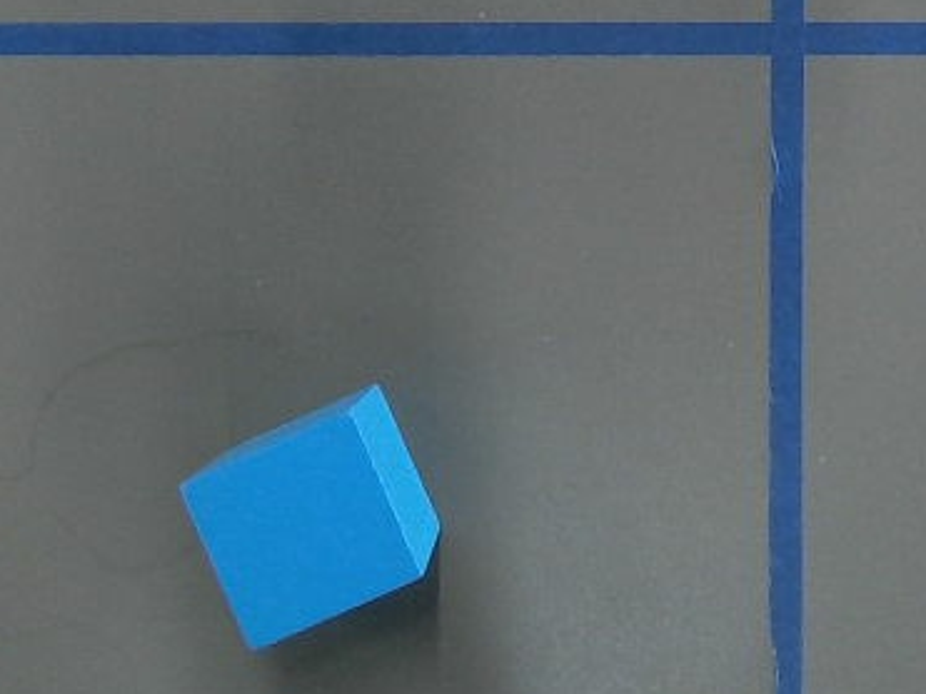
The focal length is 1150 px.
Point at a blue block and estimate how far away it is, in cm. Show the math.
Pixel: (313, 518)
Endpoints: (213, 562), (418, 472)
Size in pixels = √((418 − 213)² + (562 − 472)²) = 224 px
Actual size ≈ 6.3 cm
Distance = focal length × actual size ÷ size in pixels = 1150 × 6.3 ÷ 224 = 32.3 cm
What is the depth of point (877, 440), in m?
0.356
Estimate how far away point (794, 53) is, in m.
0.358
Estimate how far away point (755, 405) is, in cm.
35.7
